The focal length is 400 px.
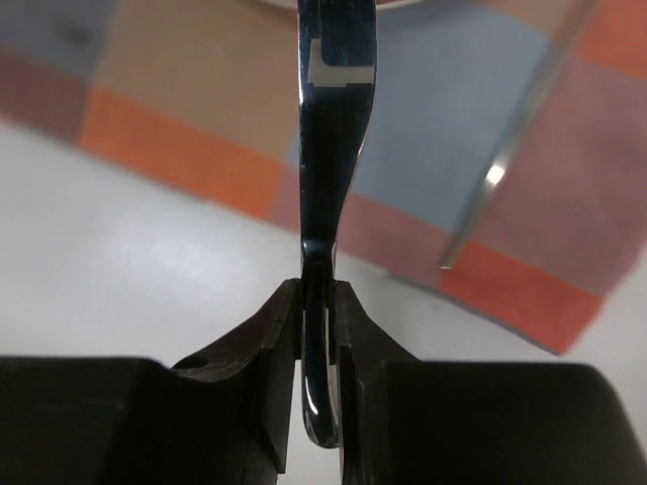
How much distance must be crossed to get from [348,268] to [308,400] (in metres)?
0.10

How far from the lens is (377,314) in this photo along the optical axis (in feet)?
0.77

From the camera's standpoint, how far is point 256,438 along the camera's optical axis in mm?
66

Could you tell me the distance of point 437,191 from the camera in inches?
8.12

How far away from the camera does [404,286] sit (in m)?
0.23

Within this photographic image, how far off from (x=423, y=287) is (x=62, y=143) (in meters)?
0.21

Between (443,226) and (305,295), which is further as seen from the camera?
(443,226)

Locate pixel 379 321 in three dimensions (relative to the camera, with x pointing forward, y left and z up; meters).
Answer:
(0.234, -0.028, -0.049)

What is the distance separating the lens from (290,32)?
0.19m

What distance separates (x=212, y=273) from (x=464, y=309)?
148mm

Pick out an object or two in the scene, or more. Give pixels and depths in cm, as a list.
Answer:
- dark shiny knife (334,101): 11.4 cm

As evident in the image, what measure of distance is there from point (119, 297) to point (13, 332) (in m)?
0.07

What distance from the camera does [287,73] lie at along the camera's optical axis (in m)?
0.19

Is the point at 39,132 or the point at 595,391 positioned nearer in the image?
the point at 595,391

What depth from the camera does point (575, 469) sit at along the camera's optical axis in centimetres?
2.9

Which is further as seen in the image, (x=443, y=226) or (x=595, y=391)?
(x=443, y=226)

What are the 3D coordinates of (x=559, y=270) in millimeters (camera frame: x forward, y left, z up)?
(210, -121, -16)

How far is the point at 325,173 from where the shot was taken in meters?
0.12
